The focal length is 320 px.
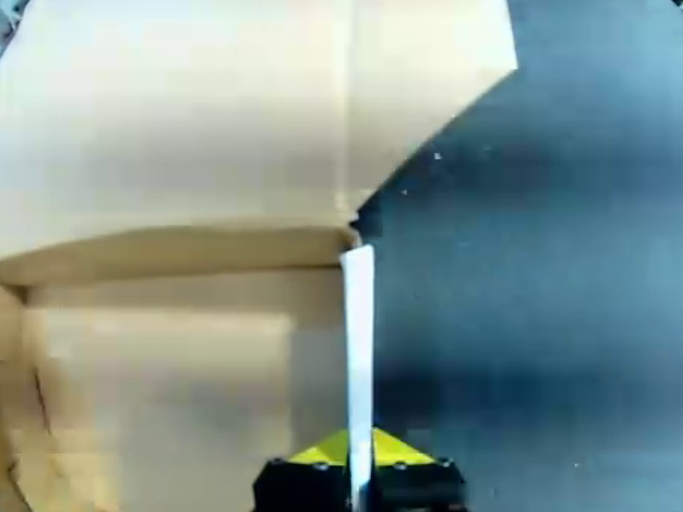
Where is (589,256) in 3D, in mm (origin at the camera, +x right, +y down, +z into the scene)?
(102, -5, 102)

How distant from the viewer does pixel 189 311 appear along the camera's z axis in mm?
106

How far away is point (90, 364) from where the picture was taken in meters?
0.108

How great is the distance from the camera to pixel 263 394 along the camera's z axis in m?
0.103

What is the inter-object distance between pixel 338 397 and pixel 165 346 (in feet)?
0.231

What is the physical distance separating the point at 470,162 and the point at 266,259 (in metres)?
0.081

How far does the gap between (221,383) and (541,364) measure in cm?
12.4

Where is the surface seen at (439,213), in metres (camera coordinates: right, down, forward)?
(0.034, -0.015, 0.107)

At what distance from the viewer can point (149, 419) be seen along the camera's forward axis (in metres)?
0.104

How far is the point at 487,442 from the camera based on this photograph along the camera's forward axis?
0.098 metres

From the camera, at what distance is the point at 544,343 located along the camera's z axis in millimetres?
100

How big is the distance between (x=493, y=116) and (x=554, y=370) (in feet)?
0.346

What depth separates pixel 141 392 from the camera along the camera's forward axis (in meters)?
0.105

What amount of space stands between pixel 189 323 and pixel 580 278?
0.508 ft

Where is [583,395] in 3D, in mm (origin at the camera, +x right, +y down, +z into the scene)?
(105, 56, 96)

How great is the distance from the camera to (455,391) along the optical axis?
10.0 cm

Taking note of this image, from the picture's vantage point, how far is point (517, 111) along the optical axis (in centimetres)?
10.9
